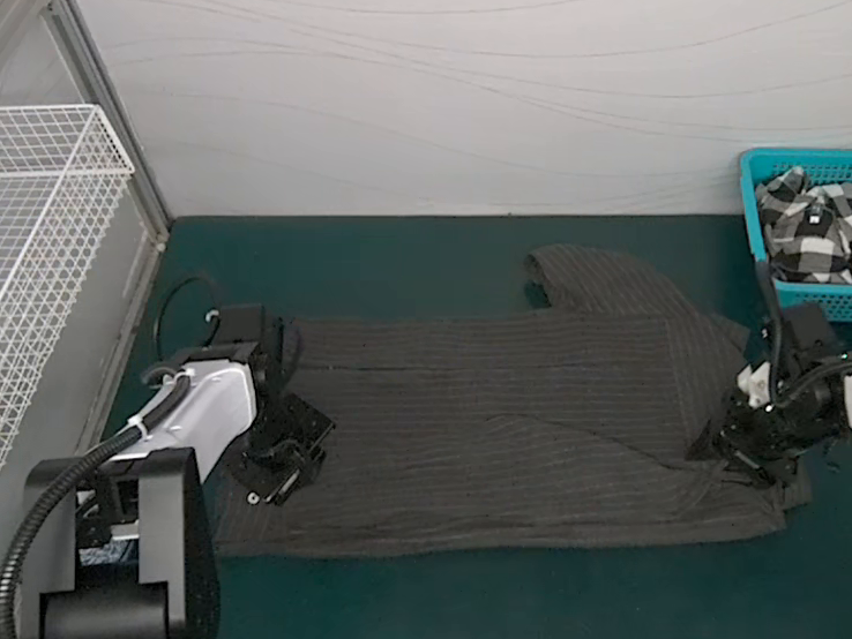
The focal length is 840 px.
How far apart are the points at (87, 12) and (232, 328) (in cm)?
50.7
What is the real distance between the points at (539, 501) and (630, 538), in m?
0.109
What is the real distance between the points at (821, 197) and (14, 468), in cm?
96.9
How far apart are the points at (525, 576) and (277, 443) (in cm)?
29.9
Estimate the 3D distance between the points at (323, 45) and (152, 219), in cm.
40.5
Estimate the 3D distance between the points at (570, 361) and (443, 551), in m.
0.294
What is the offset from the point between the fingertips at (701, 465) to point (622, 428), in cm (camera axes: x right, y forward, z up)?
-8.2, 6.1, 3.2
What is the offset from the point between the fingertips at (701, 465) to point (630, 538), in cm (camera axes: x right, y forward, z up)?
-8.4, -3.9, -7.1
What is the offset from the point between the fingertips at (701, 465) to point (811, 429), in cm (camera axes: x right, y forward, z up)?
7.4, -14.9, 6.4
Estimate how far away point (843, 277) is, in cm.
107.0
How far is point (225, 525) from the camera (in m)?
0.917
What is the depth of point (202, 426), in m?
0.587
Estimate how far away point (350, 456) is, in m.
0.980
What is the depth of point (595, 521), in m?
0.922
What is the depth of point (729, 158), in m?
1.204
